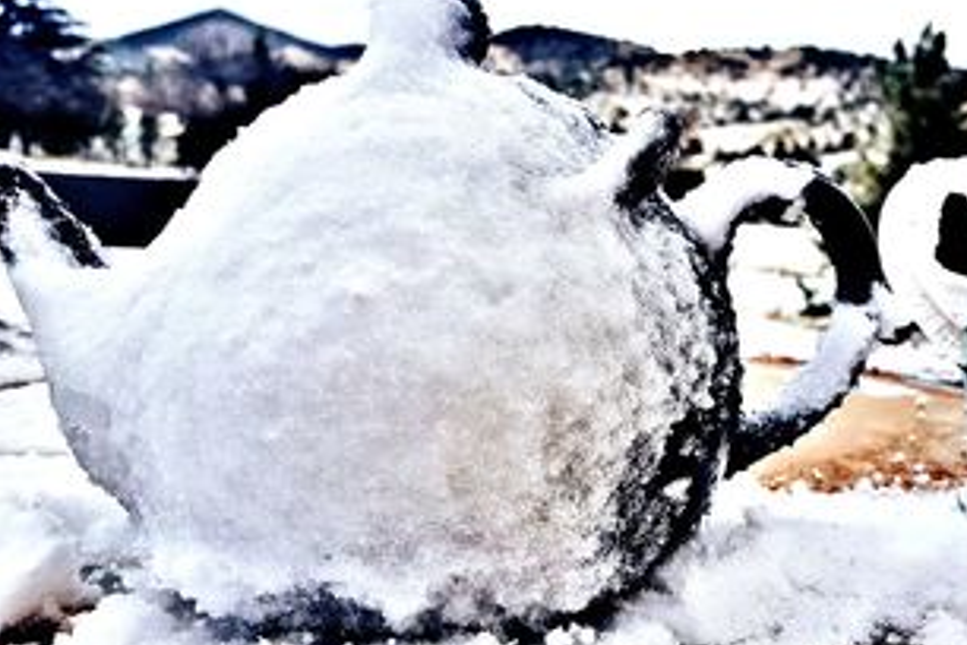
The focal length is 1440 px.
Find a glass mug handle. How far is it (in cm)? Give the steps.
Position in the image: (918, 251)
Edge pixels: (927, 162), (936, 346)
Size in the image = √((936 − 927)² + (346 − 162)²) = 184 px
True size ≈ 6.2 cm
Distance = focal length × true size ÷ size in the image = 1440 × 6.2 ÷ 184 = 48.5 cm
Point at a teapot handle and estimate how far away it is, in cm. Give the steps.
Position in the image: (848, 305)
Edge pixels: (782, 162), (816, 422)
Size in the image = √((816 − 782)² + (422 − 162)²) = 262 px
True size ≈ 7.4 cm
Distance = focal length × true size ÷ size in the image = 1440 × 7.4 ÷ 262 = 40.7 cm
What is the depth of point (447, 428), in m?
0.323
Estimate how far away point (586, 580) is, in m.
0.344
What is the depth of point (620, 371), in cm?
33.8
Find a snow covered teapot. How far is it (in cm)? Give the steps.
Position in the image: (415, 343)
Edge pixels: (45, 362), (880, 314)
Size in the image = √((880 − 45)² + (362 − 314)²) = 836 px
True size ≈ 19.7 cm
Distance = focal length × true size ÷ size in the image = 1440 × 19.7 ÷ 836 = 33.9 cm
